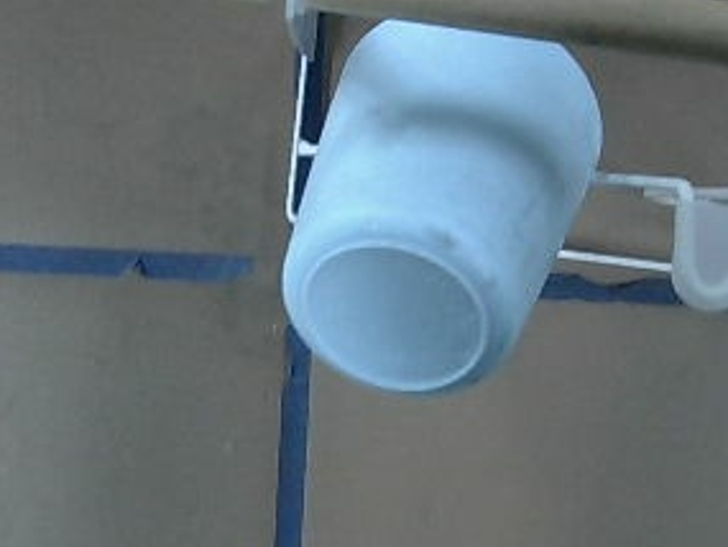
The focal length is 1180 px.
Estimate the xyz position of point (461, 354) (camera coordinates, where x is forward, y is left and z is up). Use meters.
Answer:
(0.274, -0.023, -0.019)

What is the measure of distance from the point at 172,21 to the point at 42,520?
0.19 m

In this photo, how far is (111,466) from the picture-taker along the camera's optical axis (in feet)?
1.44

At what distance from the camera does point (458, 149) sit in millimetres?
277

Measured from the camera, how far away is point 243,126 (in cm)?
42.2

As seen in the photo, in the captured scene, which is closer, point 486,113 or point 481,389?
point 486,113

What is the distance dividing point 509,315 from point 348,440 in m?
0.18

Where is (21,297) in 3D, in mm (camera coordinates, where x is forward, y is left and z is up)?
(431, 123, -9)

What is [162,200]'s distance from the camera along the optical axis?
42.6 centimetres

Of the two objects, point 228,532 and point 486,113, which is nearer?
point 486,113

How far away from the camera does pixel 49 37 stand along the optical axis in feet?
1.37

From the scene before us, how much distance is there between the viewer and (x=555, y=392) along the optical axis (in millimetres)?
433

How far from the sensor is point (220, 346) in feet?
1.42

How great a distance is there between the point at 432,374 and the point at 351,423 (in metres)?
0.16

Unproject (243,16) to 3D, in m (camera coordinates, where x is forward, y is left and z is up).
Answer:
(0.417, 0.042, 0.090)

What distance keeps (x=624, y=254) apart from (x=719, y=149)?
0.165 ft

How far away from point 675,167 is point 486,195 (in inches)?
6.88

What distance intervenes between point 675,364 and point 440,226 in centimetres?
20.0

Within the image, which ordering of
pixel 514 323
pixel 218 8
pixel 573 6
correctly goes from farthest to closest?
pixel 218 8, pixel 514 323, pixel 573 6

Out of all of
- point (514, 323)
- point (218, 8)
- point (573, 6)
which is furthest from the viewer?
point (218, 8)

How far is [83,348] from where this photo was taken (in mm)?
433

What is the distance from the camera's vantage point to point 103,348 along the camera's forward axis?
1.420 feet

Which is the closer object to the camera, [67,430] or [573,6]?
[573,6]
